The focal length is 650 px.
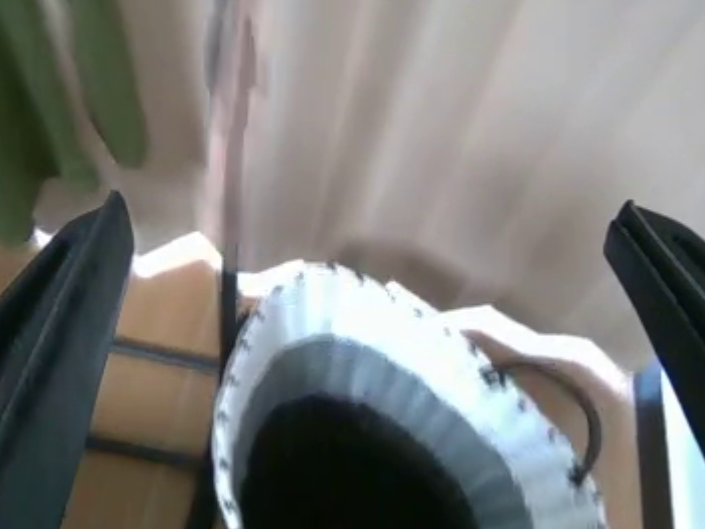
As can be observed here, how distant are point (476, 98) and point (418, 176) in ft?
0.524

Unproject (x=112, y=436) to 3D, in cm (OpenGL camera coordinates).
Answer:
(-35.8, -25.8, -96.3)

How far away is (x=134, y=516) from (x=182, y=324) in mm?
295

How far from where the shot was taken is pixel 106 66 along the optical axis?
2.321 feet

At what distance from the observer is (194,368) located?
102.3 cm

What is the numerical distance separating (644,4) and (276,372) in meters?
0.542

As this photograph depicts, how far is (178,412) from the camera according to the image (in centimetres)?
99.1

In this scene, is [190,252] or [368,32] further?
[190,252]

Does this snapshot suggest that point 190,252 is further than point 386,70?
Yes

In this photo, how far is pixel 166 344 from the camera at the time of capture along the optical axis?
102.7cm

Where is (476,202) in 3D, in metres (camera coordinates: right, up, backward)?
(0.175, 0.087, -0.910)

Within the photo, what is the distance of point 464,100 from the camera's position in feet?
2.440

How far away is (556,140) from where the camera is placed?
780 millimetres

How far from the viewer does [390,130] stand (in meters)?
0.796

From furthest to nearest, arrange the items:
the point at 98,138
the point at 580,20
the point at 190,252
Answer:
the point at 190,252 > the point at 98,138 > the point at 580,20

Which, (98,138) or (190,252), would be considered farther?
(190,252)

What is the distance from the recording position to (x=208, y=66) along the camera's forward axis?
28.51 inches

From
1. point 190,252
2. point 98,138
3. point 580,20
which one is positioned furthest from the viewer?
point 190,252

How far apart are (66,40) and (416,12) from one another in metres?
0.381

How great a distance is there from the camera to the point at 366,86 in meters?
0.735

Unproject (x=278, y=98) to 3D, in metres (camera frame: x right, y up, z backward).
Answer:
(-0.086, 0.197, -0.762)

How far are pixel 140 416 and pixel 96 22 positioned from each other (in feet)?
1.913

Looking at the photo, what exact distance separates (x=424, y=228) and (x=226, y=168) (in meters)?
0.302
